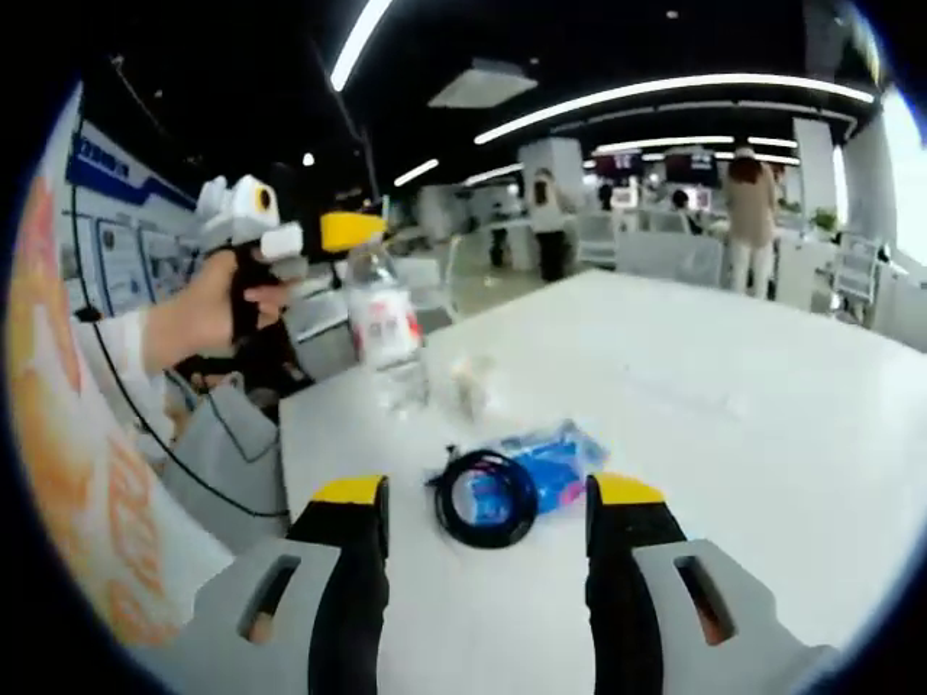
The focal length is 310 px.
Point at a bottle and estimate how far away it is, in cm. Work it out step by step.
Position in the image: (384, 325)
Endpoints: (353, 338), (416, 318)
Apparent span = √((416 − 353)² + (338 − 318)²) = 66 px
Physical span ≈ 5.4 cm
Distance from the camera = focal length × physical span ÷ apparent span = 310 × 5.4 ÷ 66 = 25.4 cm
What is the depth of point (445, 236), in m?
4.86
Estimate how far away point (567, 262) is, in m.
3.41
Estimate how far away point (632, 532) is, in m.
0.06
